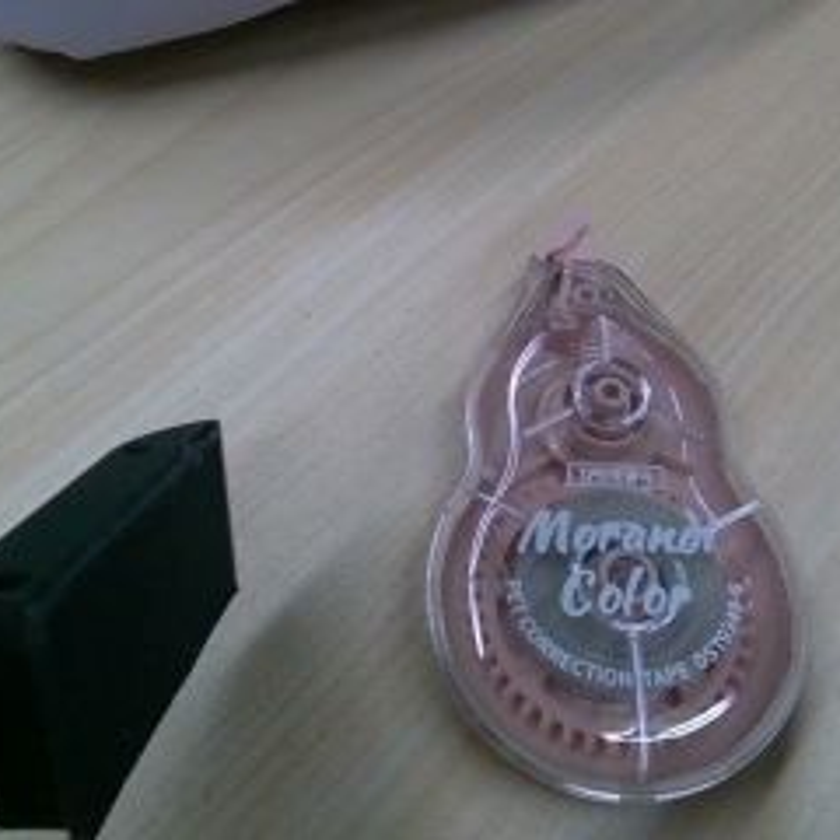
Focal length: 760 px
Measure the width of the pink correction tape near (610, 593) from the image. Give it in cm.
5.2 centimeters
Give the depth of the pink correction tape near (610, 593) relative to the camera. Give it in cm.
10.2 centimeters
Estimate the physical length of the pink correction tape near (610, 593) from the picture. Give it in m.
0.073 meters
